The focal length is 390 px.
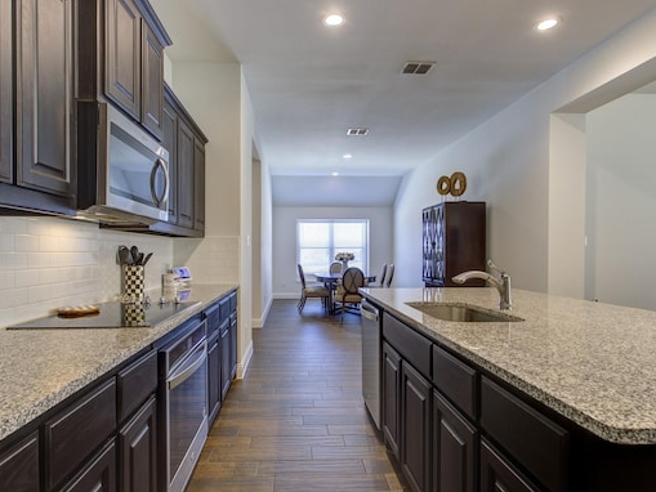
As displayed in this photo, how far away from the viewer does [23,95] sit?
3.49ft

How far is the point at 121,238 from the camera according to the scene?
7.99 feet

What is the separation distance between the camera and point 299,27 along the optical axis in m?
2.91

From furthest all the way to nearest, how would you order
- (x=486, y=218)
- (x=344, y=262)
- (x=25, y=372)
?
(x=344, y=262) > (x=486, y=218) > (x=25, y=372)

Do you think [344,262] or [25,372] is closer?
[25,372]

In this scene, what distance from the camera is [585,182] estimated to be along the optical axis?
436 cm

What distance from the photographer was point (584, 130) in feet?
13.0

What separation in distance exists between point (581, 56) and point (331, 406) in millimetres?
3610

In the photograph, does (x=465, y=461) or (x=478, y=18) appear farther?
(x=478, y=18)

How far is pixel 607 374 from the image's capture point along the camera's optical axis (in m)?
0.93

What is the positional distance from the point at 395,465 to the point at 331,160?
5925 mm

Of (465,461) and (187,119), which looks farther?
(187,119)

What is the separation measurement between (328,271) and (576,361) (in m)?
8.67

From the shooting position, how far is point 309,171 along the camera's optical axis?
27.2 feet

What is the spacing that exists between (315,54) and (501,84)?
2.02m

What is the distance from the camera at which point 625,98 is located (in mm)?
4663

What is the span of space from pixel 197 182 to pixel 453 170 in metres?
4.42

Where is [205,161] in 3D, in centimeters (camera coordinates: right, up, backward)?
(-114, 78, -351)

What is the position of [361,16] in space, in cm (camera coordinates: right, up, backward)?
(23, 163, -280)

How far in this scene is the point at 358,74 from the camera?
3743 mm

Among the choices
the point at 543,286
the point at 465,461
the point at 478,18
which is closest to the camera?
the point at 465,461

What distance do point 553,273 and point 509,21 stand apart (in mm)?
2319

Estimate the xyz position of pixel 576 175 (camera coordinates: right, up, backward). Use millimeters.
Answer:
(2405, 680, -3937)
